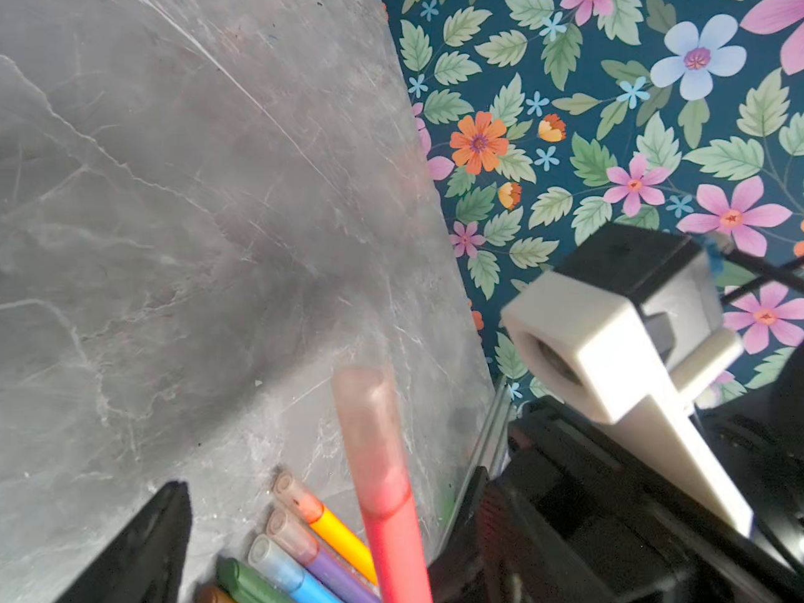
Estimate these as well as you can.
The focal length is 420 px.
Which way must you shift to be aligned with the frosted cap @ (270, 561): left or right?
left
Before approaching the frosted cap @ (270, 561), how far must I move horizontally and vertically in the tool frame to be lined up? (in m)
0.037 left, then 0.158 down
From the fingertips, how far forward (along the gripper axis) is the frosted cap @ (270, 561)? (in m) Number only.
0.081
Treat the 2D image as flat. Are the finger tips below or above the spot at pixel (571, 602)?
above
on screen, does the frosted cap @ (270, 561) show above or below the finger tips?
below
